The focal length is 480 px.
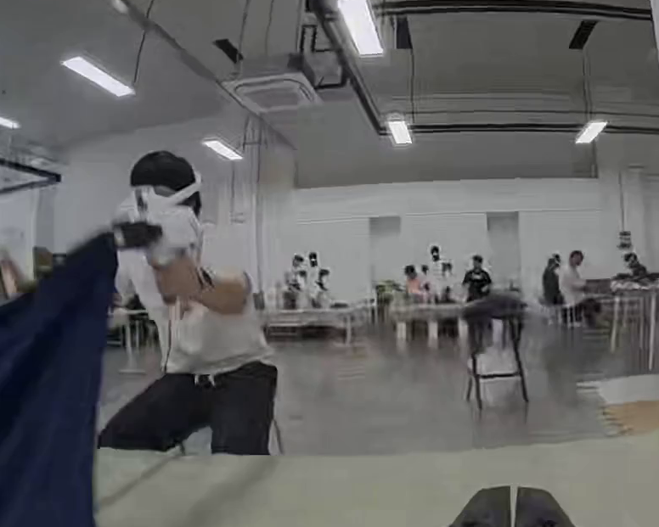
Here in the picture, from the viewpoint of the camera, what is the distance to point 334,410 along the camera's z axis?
3538 mm

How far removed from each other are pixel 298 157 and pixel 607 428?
7.173 m

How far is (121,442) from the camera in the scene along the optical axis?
1.302m

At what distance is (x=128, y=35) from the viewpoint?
715.5cm

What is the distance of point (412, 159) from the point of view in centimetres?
797.3

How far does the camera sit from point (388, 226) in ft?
25.936

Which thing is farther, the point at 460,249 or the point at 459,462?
the point at 460,249

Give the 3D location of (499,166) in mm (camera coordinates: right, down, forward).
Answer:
(2761, -1658, 7626)

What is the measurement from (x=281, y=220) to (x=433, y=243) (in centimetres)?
262.5

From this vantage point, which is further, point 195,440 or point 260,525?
point 195,440

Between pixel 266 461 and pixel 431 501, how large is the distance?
457mm

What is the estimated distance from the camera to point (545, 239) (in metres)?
7.253

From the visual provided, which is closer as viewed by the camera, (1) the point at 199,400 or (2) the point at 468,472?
(2) the point at 468,472

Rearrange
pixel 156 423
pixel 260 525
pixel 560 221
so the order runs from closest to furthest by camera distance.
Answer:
1. pixel 260 525
2. pixel 156 423
3. pixel 560 221

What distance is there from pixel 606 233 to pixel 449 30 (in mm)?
4409

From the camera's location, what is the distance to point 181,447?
124.1cm

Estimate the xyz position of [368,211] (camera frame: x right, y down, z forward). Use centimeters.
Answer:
(62.0, -85.1, 802.4)

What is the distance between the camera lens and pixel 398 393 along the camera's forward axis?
12.670 ft

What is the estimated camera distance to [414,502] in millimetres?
782

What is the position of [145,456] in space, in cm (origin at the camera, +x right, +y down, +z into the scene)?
(-50.0, 46.3, 115.3)

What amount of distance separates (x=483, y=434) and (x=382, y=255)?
5.449 meters

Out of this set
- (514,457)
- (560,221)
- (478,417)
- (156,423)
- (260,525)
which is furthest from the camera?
(560,221)

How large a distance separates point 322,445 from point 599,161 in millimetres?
7035
